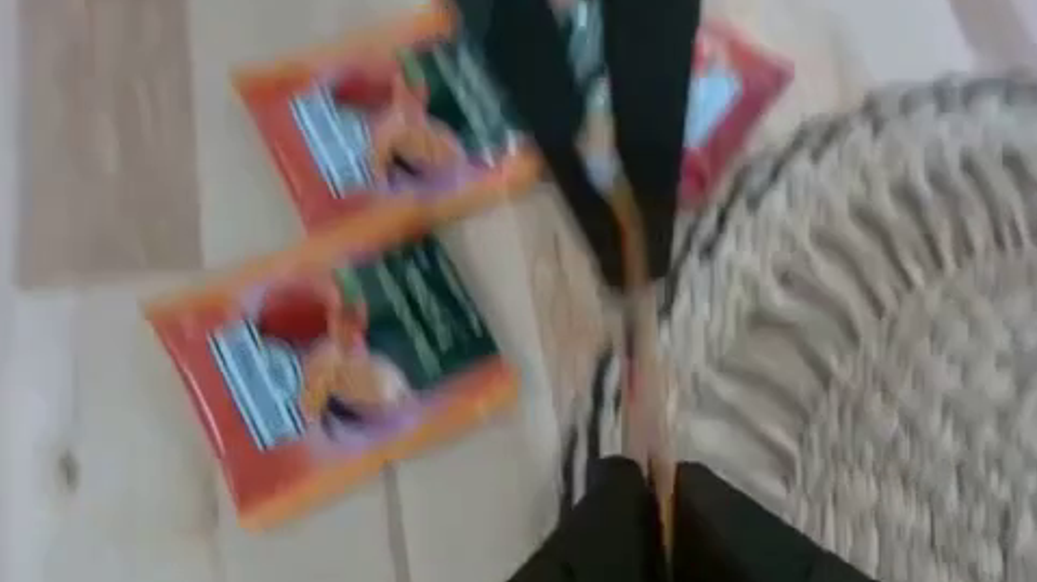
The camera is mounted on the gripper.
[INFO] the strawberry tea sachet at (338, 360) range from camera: 19 cm
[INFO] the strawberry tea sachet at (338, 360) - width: 8 cm
